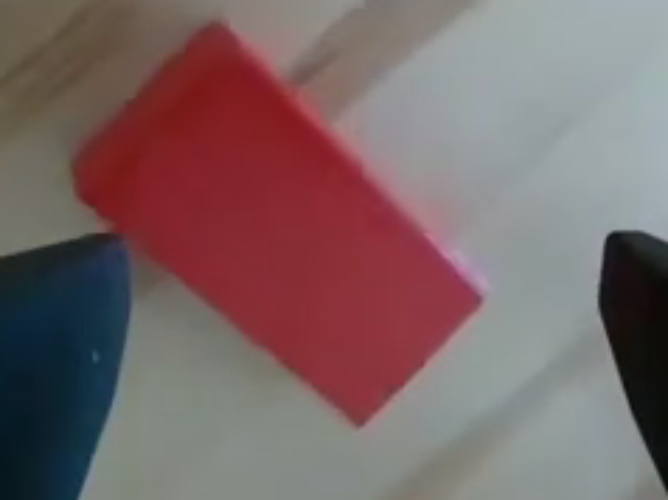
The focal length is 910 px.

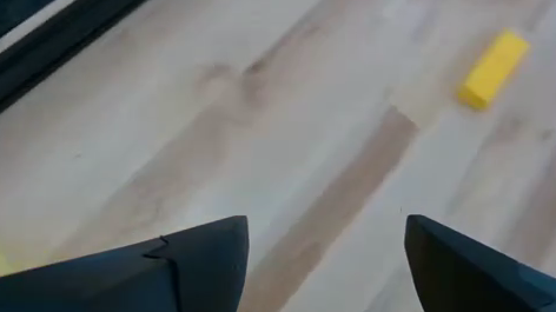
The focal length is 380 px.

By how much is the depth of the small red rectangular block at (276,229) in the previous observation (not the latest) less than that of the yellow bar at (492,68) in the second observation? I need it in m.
0.168m

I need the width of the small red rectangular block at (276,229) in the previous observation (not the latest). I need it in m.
0.031m

